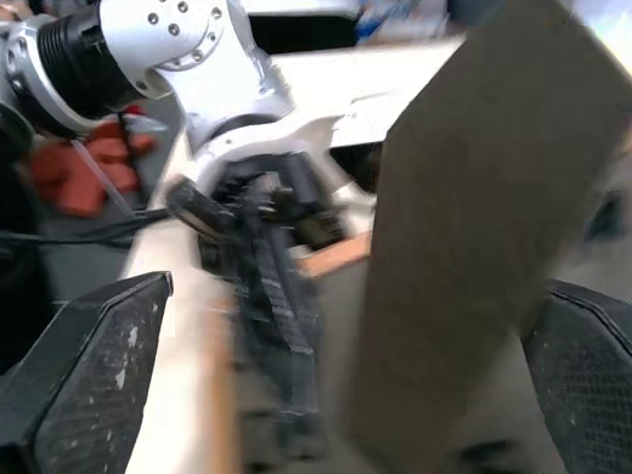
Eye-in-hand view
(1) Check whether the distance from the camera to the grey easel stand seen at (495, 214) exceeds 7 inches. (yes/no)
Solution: no
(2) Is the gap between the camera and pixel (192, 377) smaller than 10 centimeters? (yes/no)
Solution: no
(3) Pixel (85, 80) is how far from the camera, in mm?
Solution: 246 millimeters
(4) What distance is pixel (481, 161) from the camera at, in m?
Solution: 0.084 meters
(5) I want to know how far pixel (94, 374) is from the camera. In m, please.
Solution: 0.064 meters
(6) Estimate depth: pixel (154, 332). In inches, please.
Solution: 3.7 inches
